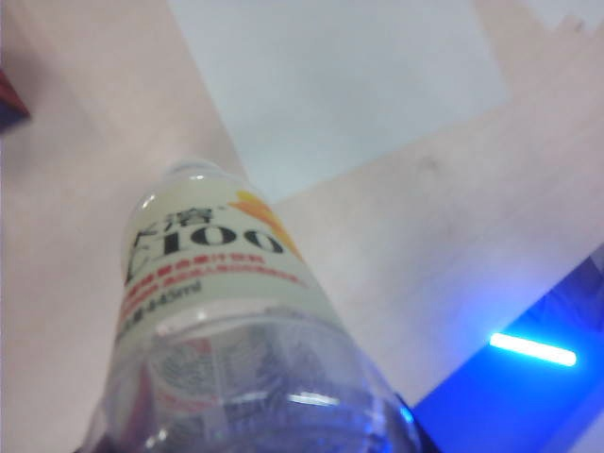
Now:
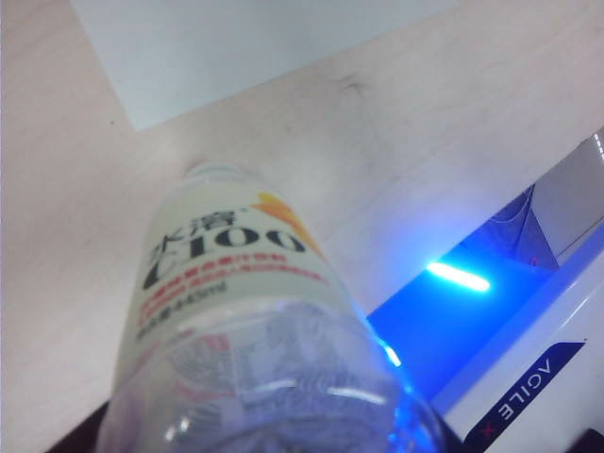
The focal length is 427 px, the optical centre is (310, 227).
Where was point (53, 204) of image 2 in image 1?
hidden
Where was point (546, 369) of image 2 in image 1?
out of view
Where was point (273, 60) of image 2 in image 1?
[364, 147]
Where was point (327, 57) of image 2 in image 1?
[408, 143]
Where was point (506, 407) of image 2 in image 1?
out of view
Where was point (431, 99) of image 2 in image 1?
[497, 176]
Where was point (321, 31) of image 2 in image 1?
[402, 125]
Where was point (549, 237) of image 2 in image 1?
out of view
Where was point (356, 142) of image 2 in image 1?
[432, 211]
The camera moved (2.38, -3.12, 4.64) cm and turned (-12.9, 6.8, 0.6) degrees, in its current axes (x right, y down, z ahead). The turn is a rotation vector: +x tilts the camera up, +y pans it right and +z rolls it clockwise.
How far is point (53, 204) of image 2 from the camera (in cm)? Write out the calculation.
Match in image 1: hidden, so can't triangulate
Depth ≈ 22.9 cm
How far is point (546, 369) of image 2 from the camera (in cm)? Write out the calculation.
Match in image 1: out of view, so can't triangulate
Depth ≈ 36.3 cm
